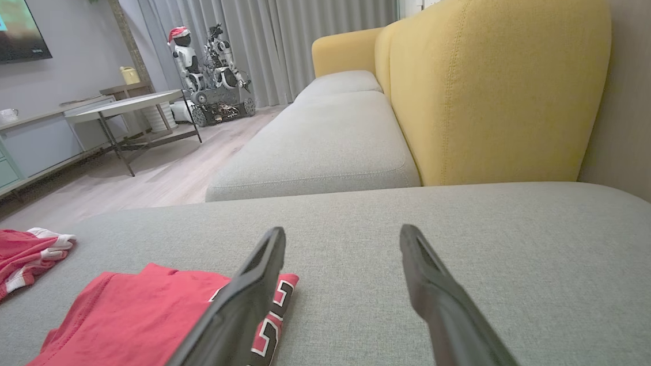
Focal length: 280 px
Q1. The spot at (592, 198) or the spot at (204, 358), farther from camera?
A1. spot at (592, 198)

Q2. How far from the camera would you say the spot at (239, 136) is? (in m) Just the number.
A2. 2.63

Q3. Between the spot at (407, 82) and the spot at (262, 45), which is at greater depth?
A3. spot at (262, 45)

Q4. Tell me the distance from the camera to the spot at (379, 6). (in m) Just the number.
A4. 3.32

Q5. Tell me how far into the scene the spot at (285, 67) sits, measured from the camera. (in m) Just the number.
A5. 3.70

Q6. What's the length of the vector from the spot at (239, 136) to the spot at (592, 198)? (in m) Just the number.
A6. 2.56

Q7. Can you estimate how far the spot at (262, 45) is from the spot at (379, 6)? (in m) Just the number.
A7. 1.43

